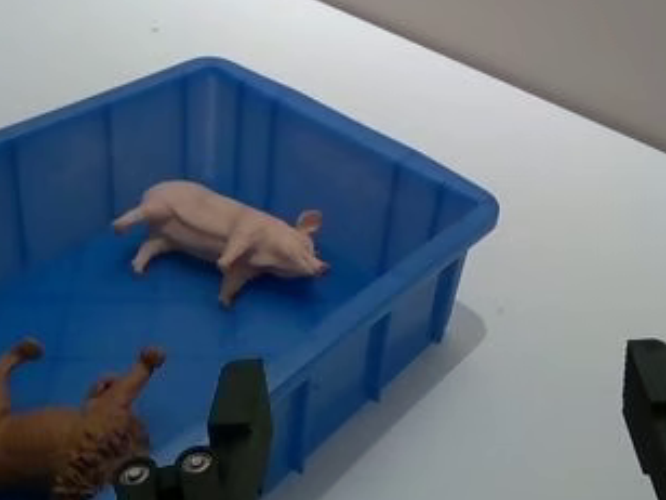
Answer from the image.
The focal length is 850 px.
<question>For this photo, is the pig @ [225, 228] or the lion @ [29, 438] closer to the camera?</question>
<answer>the lion</answer>
<question>How much more distant than the point at [444, 490] is the point at [243, 102]? In centimeters, please. A rough figure will do.</question>
<answer>10 centimeters</answer>
<question>How far is the point at [647, 16] to the pig @ [225, 228]? In centimeters, please. A rough figure will do.</question>
<answer>31 centimeters</answer>
<question>What distance separates the point at [647, 16] from the camera? In centimeters, please. A rough figure will do.</question>
<answer>52 centimeters</answer>
<question>depth from camera for the point at [297, 377]
In centimeters, please. A rough figure will do.</question>
<answer>28 centimeters</answer>
<question>i need the depth for the point at [623, 204]
In centimeters, please. A rough figure will do.</question>
<answer>50 centimeters</answer>
